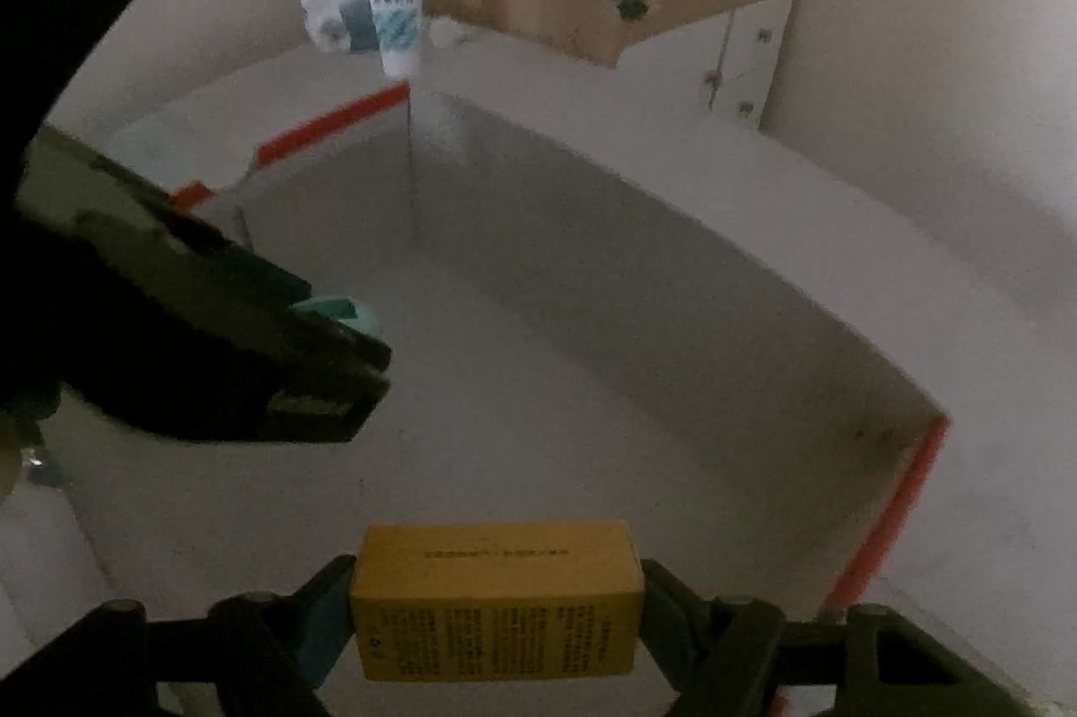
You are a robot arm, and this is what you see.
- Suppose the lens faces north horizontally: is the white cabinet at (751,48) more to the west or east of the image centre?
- East
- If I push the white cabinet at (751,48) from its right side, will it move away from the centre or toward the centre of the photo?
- Toward the centre
